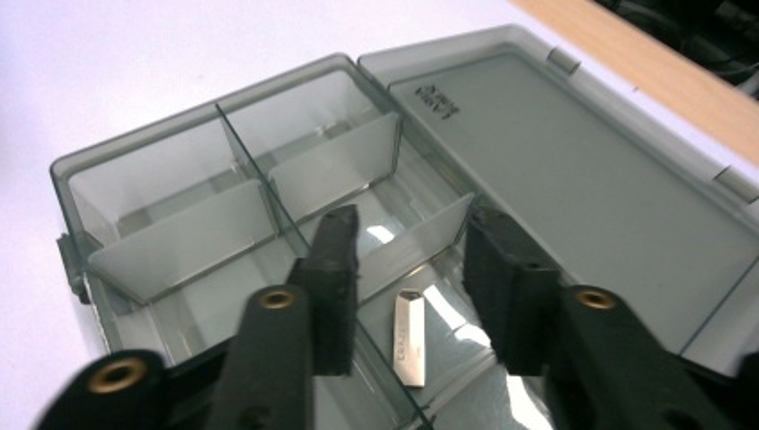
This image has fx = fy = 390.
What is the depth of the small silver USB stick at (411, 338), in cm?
14.8
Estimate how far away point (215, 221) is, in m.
0.146
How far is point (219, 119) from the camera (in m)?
0.170
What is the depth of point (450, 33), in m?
0.269
